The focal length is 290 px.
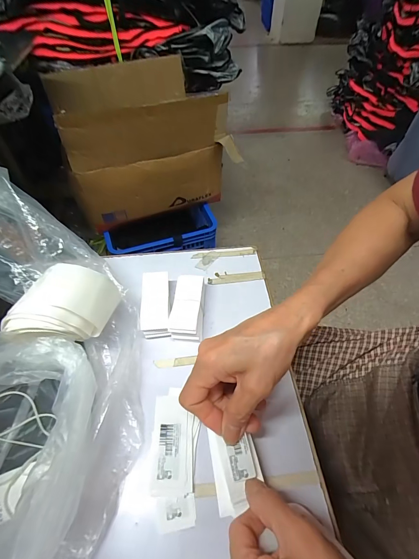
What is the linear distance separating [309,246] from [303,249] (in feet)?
0.120

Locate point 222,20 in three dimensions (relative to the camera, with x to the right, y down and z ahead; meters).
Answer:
(0.049, -0.965, 1.095)

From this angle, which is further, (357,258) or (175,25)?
(175,25)

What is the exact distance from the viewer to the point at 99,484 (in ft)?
0.791

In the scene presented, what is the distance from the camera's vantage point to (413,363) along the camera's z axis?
31.8cm

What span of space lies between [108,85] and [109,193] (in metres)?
0.406

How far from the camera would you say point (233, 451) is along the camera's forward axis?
0.804ft

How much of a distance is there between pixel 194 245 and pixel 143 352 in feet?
2.739

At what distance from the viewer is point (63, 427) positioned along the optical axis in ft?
0.724

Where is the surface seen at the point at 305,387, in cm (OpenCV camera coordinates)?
(11.7, 13.1, 35.7)

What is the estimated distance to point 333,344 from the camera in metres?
0.378

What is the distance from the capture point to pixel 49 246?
33.1 cm

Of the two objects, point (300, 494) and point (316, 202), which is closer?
point (300, 494)

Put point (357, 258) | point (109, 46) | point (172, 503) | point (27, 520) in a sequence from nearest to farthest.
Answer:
point (27, 520), point (172, 503), point (357, 258), point (109, 46)

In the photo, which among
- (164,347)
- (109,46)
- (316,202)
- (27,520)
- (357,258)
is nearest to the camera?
(27,520)

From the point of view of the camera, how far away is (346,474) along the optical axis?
307mm

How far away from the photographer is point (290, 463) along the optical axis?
0.266 m

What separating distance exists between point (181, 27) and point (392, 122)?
130.0 centimetres

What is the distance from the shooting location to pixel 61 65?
3.734 ft

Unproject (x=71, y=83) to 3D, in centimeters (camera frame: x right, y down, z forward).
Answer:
(-47.0, -66.6, 99.9)

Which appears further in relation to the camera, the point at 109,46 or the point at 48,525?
the point at 109,46

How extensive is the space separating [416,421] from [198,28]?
1379 mm

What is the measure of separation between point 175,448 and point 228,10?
5.036 ft
